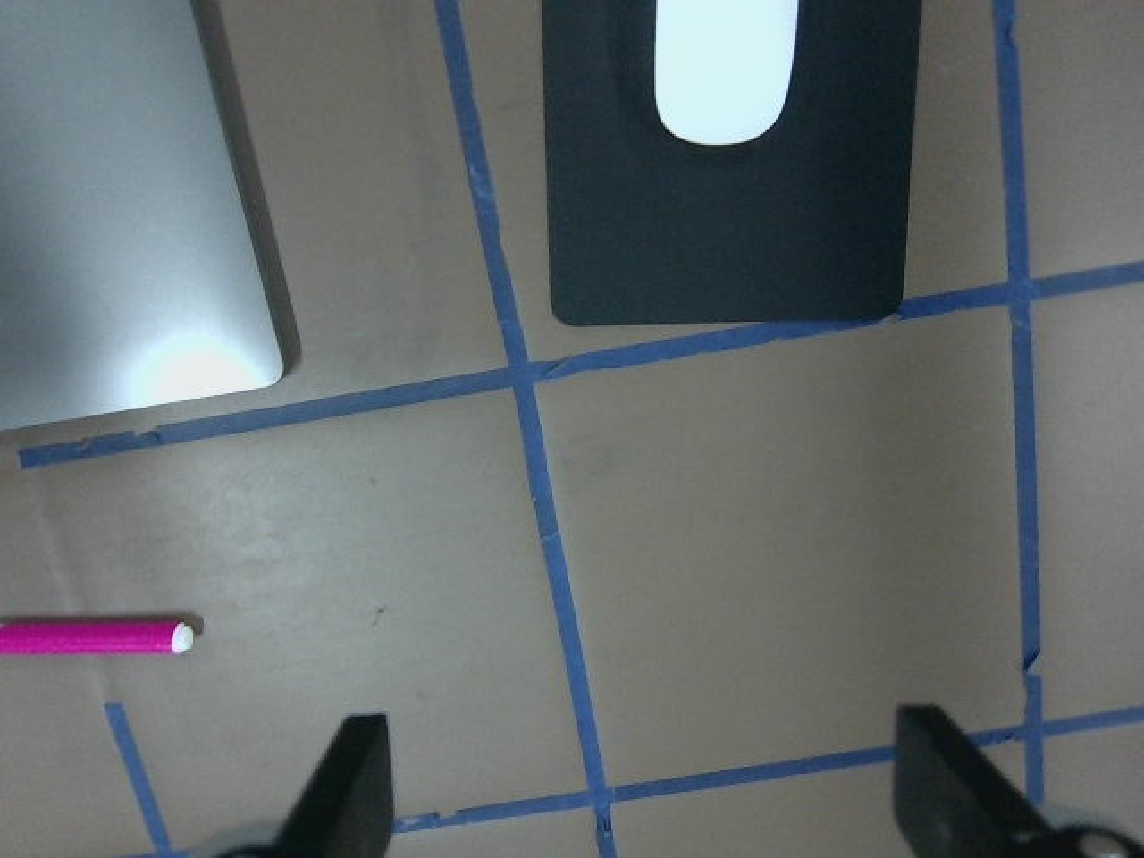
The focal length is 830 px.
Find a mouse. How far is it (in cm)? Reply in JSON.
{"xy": [726, 72], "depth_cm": 35.2}
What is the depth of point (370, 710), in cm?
44.2
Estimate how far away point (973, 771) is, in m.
0.120
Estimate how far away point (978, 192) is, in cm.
37.7
